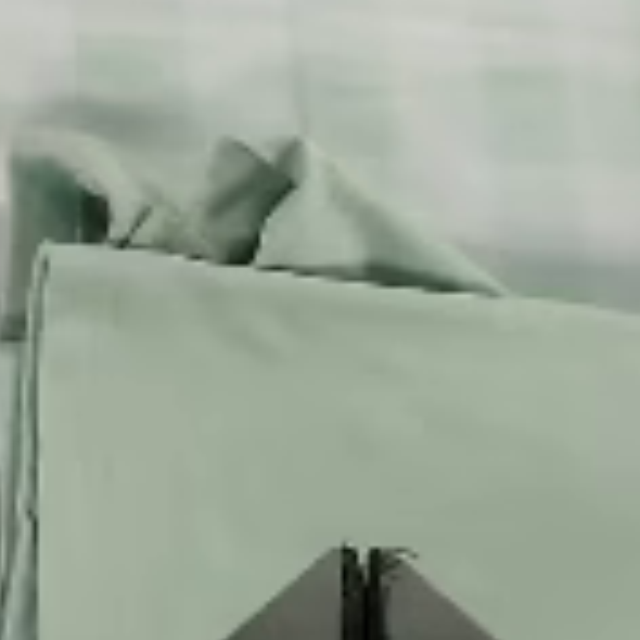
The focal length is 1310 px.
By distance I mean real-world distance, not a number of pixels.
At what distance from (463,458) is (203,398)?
0.314 ft

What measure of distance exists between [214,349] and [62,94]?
0.312 feet

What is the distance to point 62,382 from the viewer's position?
0.40 m

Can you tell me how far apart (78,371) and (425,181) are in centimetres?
15.2

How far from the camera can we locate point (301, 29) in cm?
46.8

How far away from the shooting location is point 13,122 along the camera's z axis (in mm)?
416

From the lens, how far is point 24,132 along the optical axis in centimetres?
41.7

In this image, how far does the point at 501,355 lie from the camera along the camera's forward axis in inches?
18.08

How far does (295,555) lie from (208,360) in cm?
6.8

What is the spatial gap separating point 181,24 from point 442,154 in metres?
0.11

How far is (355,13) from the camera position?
48.0 centimetres

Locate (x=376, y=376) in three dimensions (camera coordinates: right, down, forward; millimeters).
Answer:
(19, 19, 438)

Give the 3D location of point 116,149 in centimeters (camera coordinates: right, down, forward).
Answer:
(-6.6, -5.5, 42.9)

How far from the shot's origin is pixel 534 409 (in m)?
0.46

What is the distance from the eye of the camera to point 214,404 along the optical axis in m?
0.41

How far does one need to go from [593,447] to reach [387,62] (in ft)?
0.52

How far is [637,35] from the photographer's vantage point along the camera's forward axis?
53.8 cm

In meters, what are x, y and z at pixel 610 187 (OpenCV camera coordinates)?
(0.115, -0.053, 0.516)
